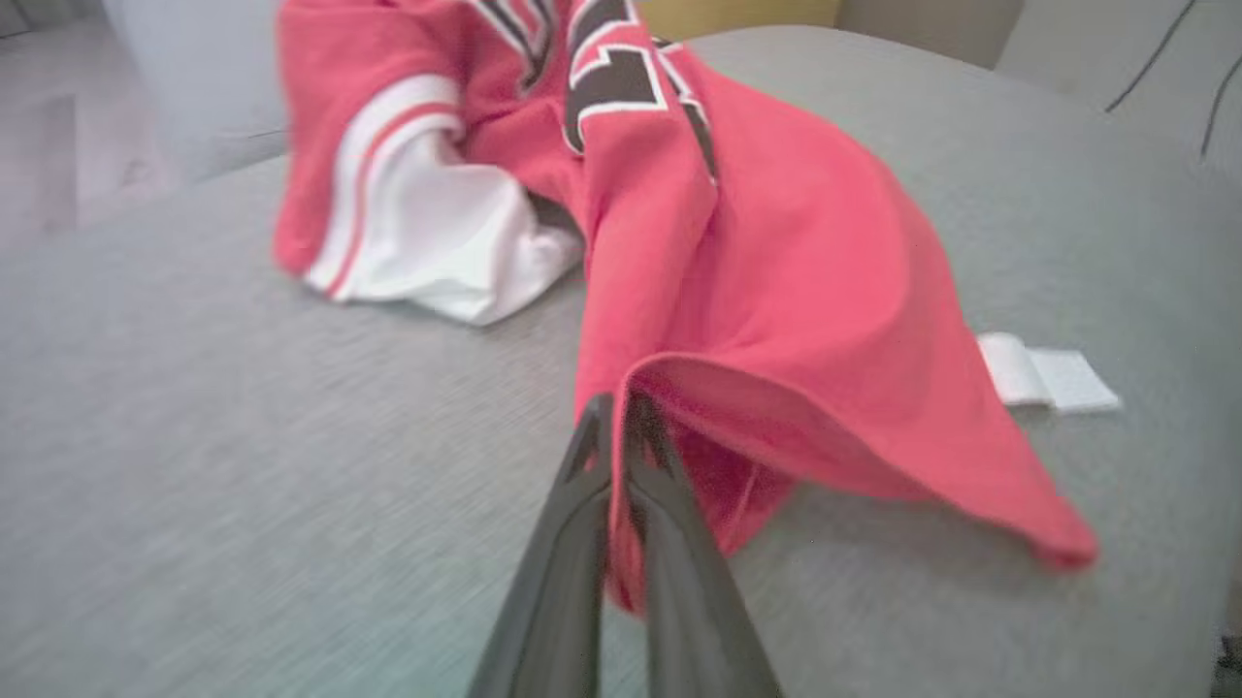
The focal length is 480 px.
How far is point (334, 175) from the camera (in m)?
0.171
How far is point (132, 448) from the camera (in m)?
0.142
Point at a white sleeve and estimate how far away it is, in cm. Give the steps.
Pixel: (438, 243)
Opposite edges: (343, 139), (494, 321)
Apparent size = √((494 - 343)² + (321 - 139)²) = 236 px
True size ≈ 8.3 cm
Depth = focal length × true size / apparent size = 480 × 8.3 / 236 = 16.9 cm
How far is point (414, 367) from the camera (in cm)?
16.1
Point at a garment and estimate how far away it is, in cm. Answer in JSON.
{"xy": [773, 316], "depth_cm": 14.6}
